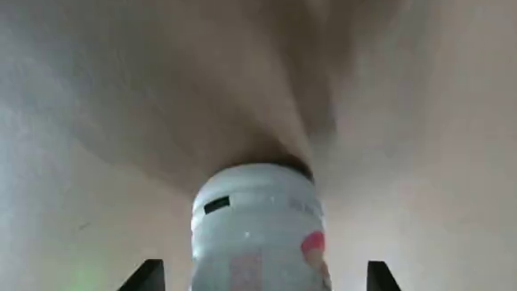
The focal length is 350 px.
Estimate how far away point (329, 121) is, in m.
0.143
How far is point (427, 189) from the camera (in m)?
0.194
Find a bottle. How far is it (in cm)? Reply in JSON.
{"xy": [262, 273], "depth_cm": 12.6}
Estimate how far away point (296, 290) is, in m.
0.125
